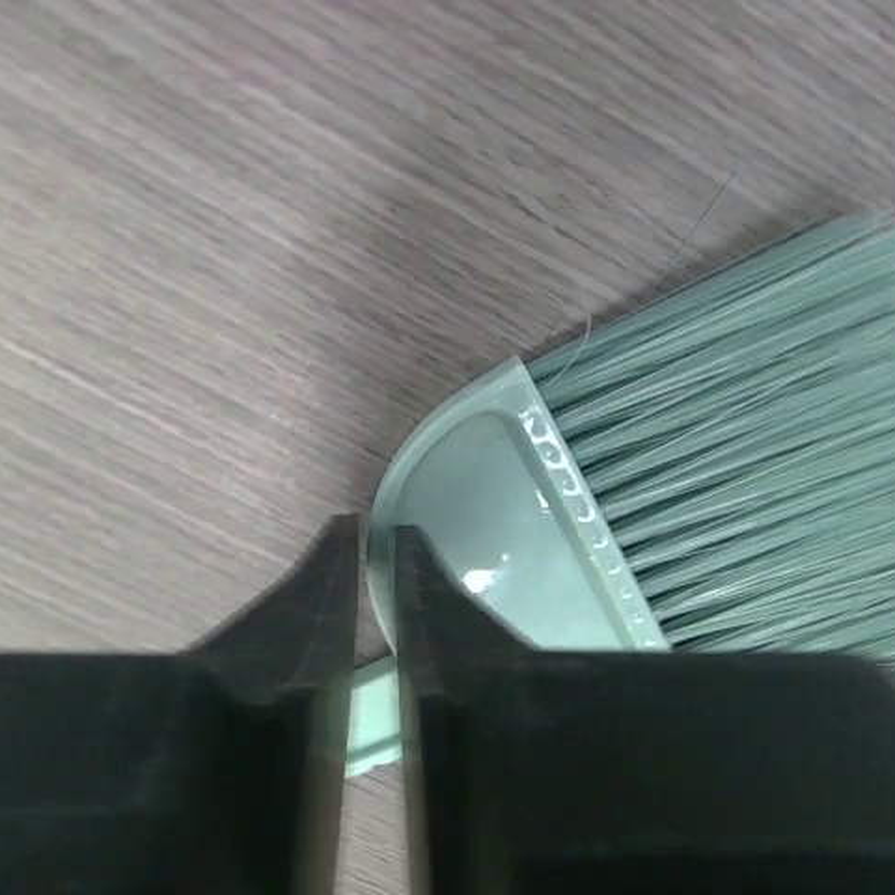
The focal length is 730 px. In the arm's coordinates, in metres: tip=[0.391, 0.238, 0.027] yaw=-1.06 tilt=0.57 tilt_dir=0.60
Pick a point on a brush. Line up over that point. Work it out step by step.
Brush: pixel (741, 411)
Going straight down, the gripper lands at: (375, 523)
Gap right in the picture ≈ 0.072 m
Gap up in the picture ≈ 0.028 m
Picture right, in the arm's axes = (cos(yaw), sin(yaw)) = (cos(-1.06), sin(-1.06)) = (0.489, -0.872)
Picture up, in the arm's axes = (-sin(yaw), cos(yaw)) = (0.872, 0.489)
Move = gap right × picture right + gap up × picture up = 0.072 × (0.489, -0.872) + 0.028 × (0.872, 0.489) = (0.060, -0.049) m
New position = tip + move = (0.391, 0.238) + (0.060, -0.049) = (0.451, 0.189) m
Distance to move = √(0.060² + (-0.049)²) = 0.077 m
Already lined up (within 0.02 m)? 0.077 ≥ 0.02, so no
